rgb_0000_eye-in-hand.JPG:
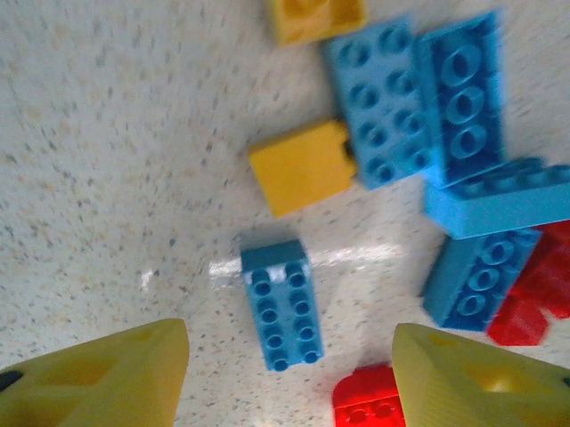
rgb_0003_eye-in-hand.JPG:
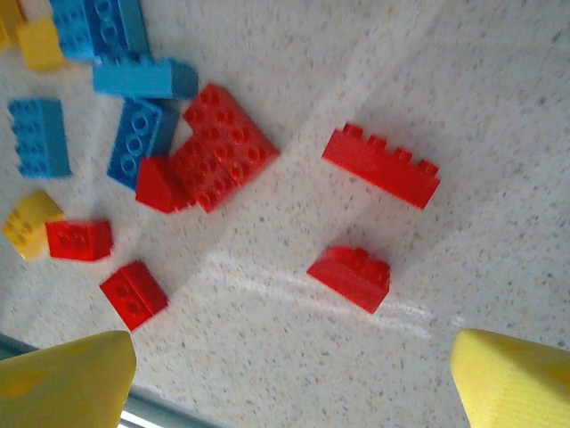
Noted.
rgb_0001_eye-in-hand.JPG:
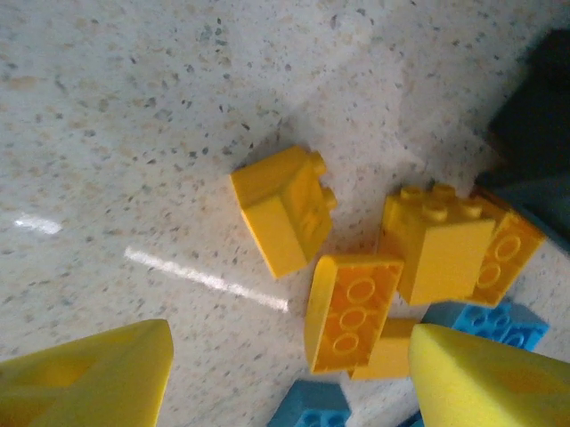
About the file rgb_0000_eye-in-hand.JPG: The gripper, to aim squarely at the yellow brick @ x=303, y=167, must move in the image up.
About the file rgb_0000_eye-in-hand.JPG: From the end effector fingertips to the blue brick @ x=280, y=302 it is 7.3 cm.
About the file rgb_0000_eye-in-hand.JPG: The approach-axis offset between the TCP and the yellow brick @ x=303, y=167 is 7.2 cm.
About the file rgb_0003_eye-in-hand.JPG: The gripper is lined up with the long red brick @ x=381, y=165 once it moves 5.1 cm right and 1.3 cm up.
